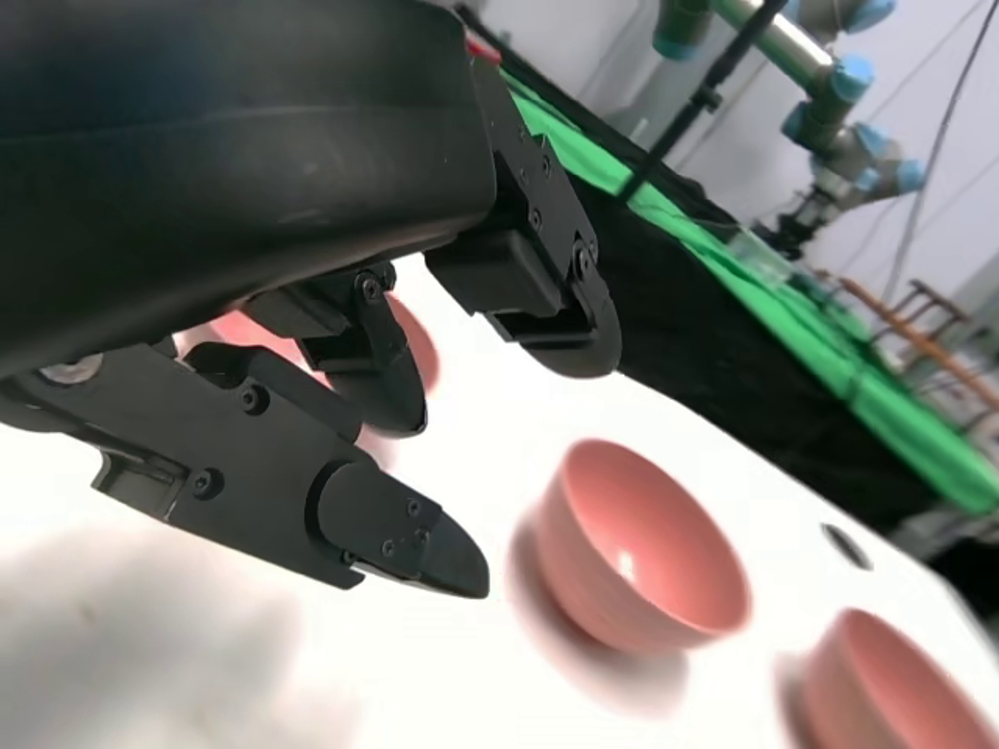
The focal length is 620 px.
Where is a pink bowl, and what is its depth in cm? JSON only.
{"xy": [640, 568], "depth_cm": 35.6}
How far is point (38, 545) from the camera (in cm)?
19.3
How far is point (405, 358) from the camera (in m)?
0.165
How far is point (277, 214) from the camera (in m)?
0.061
